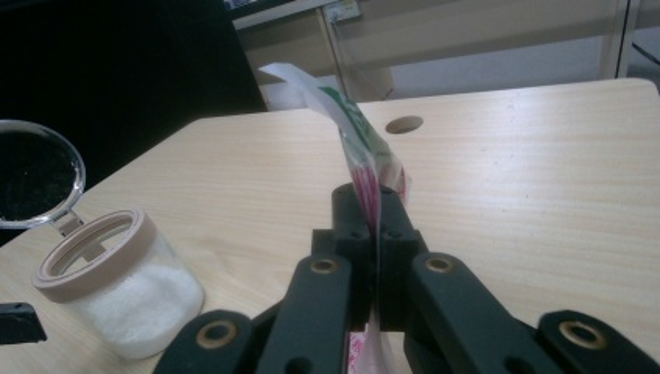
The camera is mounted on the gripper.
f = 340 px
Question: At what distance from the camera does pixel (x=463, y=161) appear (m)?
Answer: 0.342

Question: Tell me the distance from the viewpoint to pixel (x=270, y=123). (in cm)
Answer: 59.9

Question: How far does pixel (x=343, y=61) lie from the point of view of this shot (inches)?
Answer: 69.0

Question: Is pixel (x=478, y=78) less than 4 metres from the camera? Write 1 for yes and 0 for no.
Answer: 1

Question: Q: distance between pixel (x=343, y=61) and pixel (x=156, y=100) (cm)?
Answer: 94.5

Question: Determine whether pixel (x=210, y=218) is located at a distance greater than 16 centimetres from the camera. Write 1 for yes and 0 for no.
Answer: 1

